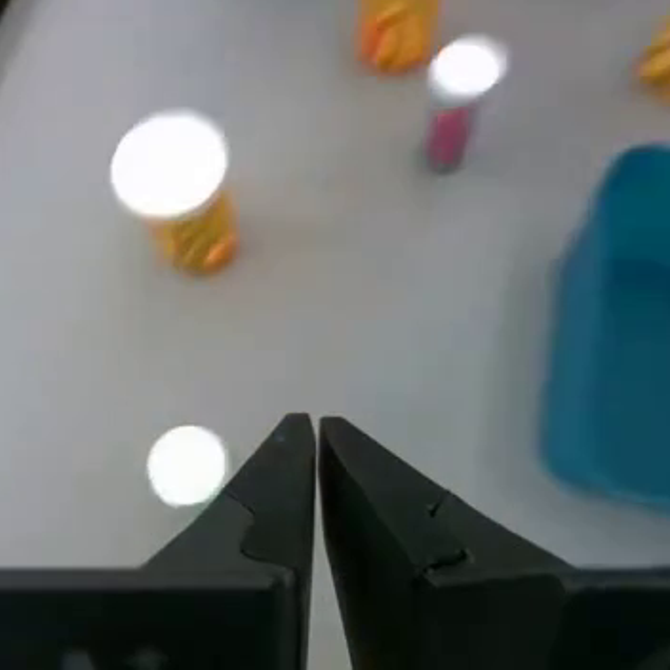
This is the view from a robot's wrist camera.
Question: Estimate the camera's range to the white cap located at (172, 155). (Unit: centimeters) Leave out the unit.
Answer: 23.2

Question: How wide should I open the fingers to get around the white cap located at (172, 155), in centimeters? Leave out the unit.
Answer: 4.4

